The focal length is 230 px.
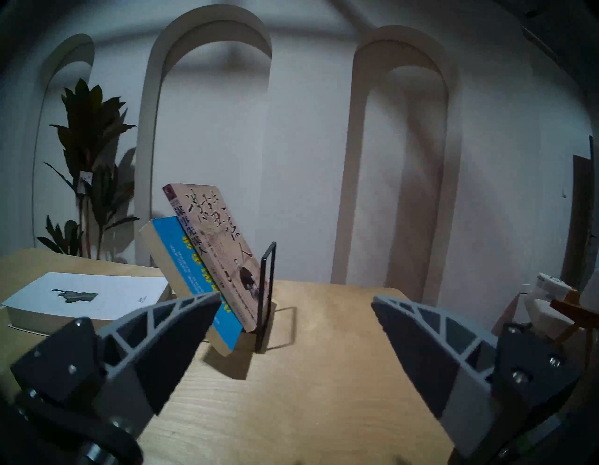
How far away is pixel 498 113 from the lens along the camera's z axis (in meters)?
1.33

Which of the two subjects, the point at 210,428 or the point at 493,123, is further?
the point at 493,123

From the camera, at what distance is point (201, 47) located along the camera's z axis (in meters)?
1.38

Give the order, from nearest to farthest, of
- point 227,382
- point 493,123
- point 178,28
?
point 227,382 → point 178,28 → point 493,123

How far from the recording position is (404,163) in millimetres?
1559

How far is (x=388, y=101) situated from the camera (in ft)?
4.90

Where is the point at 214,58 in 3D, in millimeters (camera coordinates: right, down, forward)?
(-562, -1187, 1396)

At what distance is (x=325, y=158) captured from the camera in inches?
53.37

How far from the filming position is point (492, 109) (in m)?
1.32

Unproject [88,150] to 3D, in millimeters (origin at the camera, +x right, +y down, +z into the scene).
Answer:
(-1169, -461, 1075)

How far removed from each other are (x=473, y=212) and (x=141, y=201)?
224.0cm

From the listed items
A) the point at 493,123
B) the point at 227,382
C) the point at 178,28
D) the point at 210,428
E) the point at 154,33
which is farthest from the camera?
the point at 493,123

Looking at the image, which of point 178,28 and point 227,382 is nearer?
point 227,382

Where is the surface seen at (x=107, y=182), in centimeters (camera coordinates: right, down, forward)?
(-110.9, -29.0, 118.8)

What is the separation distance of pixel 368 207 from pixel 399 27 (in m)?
1.25

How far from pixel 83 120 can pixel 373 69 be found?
5.953ft

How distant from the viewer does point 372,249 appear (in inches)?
64.63

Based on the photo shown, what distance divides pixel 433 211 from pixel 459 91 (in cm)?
86.0

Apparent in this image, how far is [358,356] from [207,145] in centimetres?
155.5

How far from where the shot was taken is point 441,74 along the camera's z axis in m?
1.46

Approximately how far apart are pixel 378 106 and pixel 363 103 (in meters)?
0.11

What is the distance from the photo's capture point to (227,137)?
1.48 metres

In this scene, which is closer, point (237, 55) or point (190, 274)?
point (190, 274)
